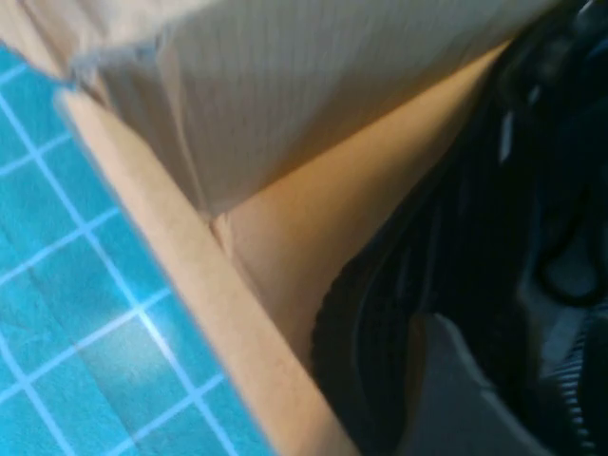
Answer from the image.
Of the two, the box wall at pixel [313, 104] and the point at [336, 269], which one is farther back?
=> The point at [336, 269]
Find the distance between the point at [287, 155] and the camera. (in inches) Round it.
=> 9 in
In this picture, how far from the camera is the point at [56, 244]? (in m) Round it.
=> 0.23 m
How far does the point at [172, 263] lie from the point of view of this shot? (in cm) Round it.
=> 10 cm
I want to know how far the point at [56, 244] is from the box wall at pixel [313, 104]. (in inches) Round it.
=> 5 in
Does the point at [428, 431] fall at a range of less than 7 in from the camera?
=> Yes
